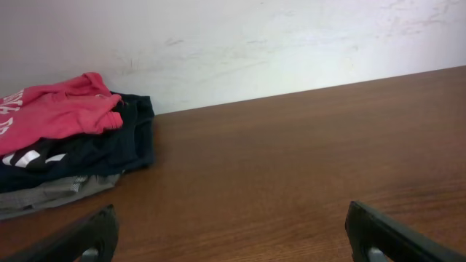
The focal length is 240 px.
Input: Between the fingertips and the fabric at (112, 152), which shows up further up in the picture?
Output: the fabric at (112, 152)
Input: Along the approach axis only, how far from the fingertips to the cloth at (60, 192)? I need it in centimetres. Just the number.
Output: 20.2
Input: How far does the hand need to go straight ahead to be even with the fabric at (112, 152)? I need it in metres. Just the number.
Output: 0.249
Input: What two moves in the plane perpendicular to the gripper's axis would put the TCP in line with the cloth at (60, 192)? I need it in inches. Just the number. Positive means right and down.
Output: (-10.1, 6.4)
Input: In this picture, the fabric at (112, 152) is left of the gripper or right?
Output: left
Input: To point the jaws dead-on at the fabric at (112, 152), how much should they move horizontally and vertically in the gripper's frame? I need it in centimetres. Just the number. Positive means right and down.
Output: (-19.2, 12.2)
